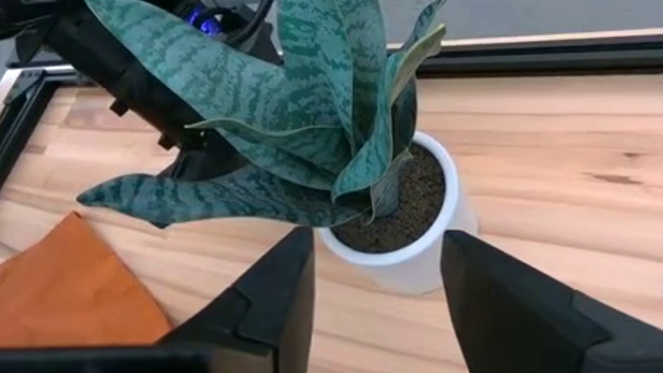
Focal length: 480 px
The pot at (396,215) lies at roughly 11.5 in from the camera.
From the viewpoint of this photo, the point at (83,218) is 21.0 in away.
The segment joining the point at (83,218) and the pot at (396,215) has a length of 15.7 in.
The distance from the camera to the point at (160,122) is 13.4 in.
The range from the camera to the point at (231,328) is 2.5 in.
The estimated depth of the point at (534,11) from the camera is 55.2 in.
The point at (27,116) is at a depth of 26.4 in.
